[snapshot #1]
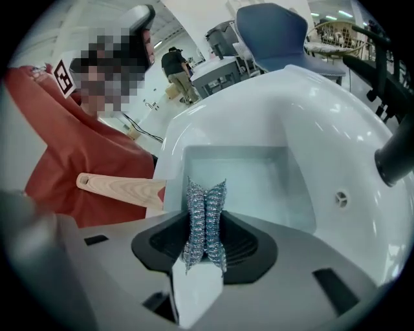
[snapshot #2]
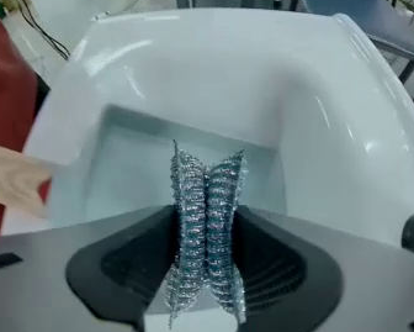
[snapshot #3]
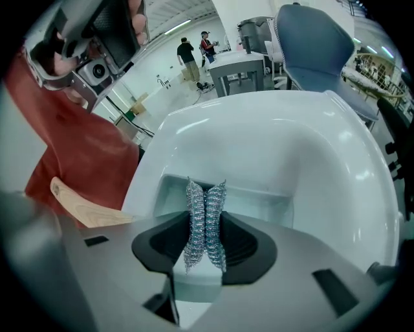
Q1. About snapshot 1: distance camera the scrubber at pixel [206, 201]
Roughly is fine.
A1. 0.09 m.

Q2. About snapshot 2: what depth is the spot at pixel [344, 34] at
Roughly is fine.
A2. 0.18 m.

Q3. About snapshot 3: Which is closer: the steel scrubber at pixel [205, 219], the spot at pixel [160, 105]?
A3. The steel scrubber at pixel [205, 219].

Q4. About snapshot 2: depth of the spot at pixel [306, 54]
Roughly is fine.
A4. 0.17 m.

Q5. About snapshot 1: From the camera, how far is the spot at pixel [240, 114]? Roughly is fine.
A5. 0.17 m.

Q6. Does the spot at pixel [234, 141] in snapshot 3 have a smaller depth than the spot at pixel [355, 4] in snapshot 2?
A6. Yes.

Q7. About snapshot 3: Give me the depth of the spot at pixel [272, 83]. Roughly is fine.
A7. 1.03 m.

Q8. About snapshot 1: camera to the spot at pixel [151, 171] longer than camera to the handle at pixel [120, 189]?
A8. Yes.

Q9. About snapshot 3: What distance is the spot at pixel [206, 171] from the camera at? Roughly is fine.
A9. 0.13 m.

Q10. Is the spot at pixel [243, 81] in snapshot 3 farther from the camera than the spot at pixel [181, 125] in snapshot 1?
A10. Yes.

